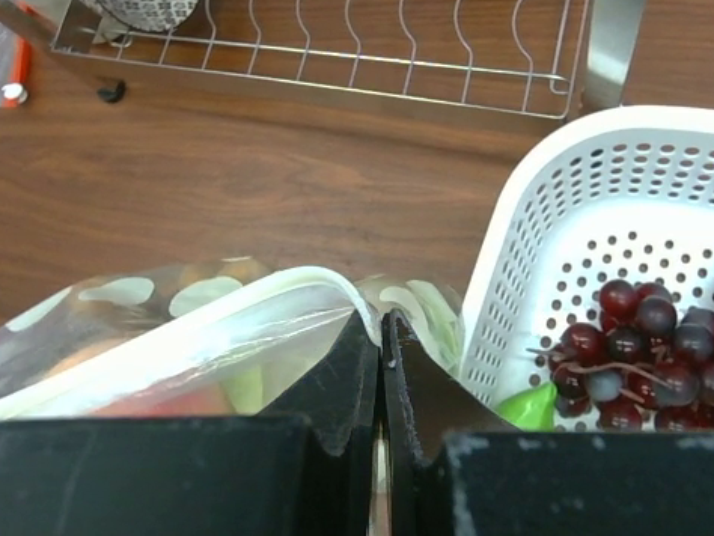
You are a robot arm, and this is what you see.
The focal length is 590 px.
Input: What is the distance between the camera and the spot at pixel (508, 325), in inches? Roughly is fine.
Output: 13
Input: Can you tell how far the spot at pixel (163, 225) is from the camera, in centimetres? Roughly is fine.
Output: 46
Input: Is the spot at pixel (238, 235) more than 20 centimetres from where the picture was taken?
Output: Yes
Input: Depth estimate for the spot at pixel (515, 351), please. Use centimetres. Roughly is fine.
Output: 35
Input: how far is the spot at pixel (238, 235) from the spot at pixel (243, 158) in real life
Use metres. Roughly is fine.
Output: 0.06
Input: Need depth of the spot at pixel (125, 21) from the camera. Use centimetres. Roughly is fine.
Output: 41
